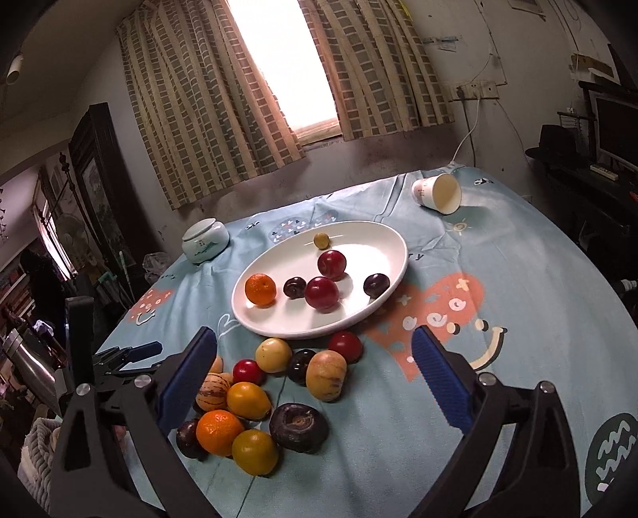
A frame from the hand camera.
Q: Camera-to-point (225, 407) range, in mm?
A: Its depth is about 193 mm.
Q: In terms of depth, which comes first from the camera: point (233, 148) or point (376, 61)?
A: Point (376, 61).
Q: In terms of distance from the camera, does point (385, 424) exceed point (107, 300)?
A: No
Q: Estimate how far from the lens point (210, 414) is. Answer in mm.
A: Roughly 170 mm from the viewpoint.
